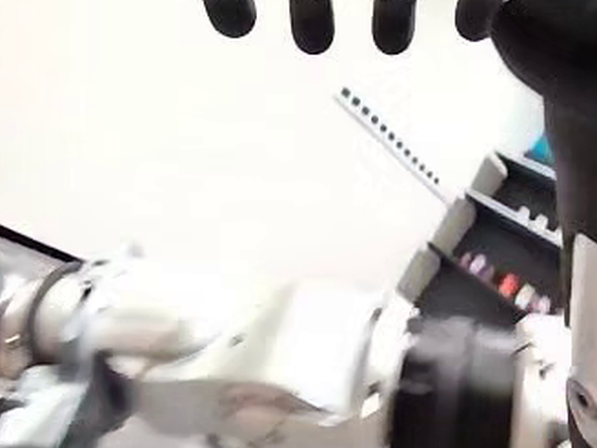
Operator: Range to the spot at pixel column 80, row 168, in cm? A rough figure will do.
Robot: 218cm.
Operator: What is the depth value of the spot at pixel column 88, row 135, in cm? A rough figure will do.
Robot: 212cm.
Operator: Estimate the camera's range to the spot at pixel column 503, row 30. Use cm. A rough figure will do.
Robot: 8cm.
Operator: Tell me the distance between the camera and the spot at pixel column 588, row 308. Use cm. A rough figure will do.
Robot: 12cm.
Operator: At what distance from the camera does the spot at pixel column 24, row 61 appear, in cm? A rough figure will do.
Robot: 192cm.
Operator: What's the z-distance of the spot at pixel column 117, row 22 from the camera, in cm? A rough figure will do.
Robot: 194cm.
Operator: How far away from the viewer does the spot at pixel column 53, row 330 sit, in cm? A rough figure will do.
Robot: 30cm.
